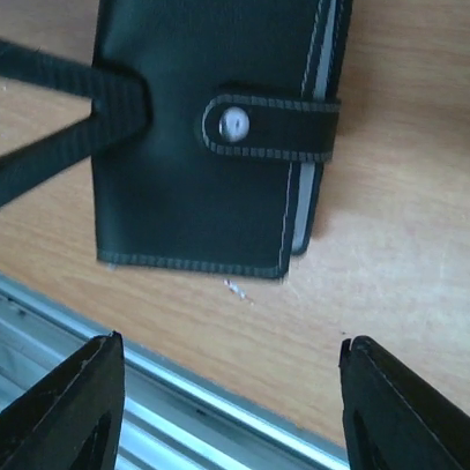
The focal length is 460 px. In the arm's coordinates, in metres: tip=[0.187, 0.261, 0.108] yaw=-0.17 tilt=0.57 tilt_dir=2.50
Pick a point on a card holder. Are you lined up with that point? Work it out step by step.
Card holder: at (199, 156)
Going straight down, the gripper lands at: (359, 240)
Offset right in the picture ≈ -0.037 m
Offset up in the picture ≈ 0.037 m
Picture right, in the arm's axes = (cos(yaw), sin(yaw)) = (cos(-0.17), sin(-0.17)) = (0.986, -0.169)
Picture up, in the arm's axes = (-sin(yaw), cos(yaw)) = (0.169, 0.986)
Move = offset right × picture right + offset up × picture up = -0.037 × (0.986, -0.169) + 0.037 × (0.169, 0.986) = (-0.030, 0.043) m
New position = tip + move = (0.187, 0.261) + (-0.030, 0.043) = (0.157, 0.304) m
Length of the move = √((-0.030)² + 0.043²) = 0.052 m
Lined up (within 0.02 m)? 0.052 ≥ 0.02, so no
